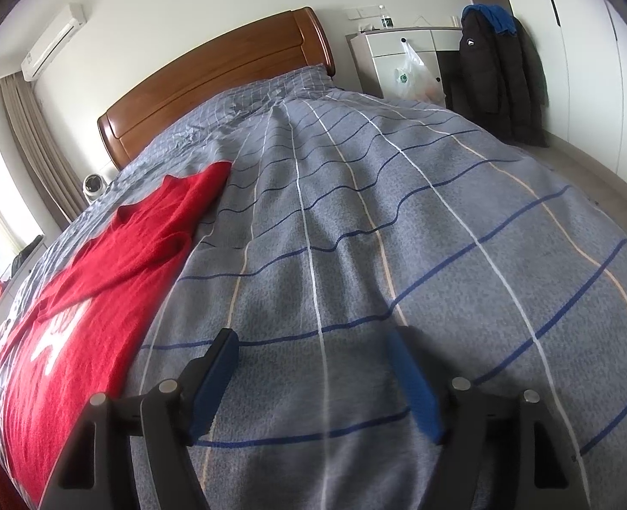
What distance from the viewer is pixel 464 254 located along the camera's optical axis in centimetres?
10.0

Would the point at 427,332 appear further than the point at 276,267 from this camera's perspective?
No

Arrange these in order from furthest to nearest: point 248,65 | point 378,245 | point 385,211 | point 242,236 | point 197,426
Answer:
point 248,65 → point 242,236 → point 385,211 → point 378,245 → point 197,426

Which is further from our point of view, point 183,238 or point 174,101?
point 174,101

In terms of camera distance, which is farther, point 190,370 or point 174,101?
point 174,101

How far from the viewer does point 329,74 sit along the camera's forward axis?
1.413 meters

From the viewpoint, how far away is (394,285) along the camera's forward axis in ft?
0.358

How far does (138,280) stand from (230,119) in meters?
1.111

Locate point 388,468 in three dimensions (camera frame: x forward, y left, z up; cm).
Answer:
(5.9, -2.3, -6.5)

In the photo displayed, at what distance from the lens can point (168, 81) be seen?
131.9cm

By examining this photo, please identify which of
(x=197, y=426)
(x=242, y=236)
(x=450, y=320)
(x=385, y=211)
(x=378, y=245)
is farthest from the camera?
(x=242, y=236)

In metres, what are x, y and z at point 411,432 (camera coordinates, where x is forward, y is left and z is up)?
(0.066, -0.031, -0.056)

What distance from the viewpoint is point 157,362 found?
0.381ft

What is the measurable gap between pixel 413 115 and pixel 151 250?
1.015 feet

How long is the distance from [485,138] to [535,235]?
0.131m

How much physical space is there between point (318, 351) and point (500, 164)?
157 millimetres

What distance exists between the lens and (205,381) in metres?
0.074

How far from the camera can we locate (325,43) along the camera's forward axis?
1.281 metres

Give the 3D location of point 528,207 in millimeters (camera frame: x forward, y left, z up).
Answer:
(97, -107, 25)

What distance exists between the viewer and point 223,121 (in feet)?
3.510

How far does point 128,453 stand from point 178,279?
132 millimetres

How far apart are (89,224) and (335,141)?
2.508 feet

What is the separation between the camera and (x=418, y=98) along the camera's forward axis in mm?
1200
